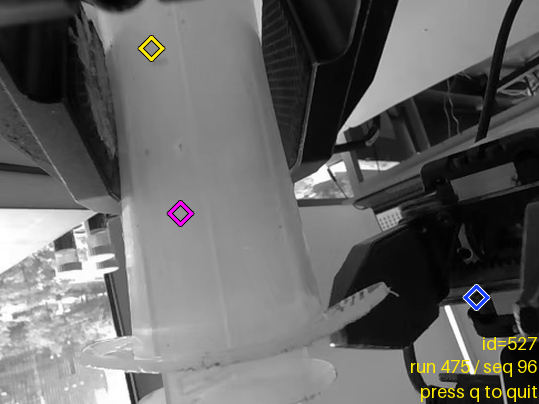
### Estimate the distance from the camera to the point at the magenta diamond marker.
72 millimetres

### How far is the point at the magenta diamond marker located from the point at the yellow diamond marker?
32 millimetres

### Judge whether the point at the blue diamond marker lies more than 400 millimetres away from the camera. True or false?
false

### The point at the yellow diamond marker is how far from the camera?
80 millimetres

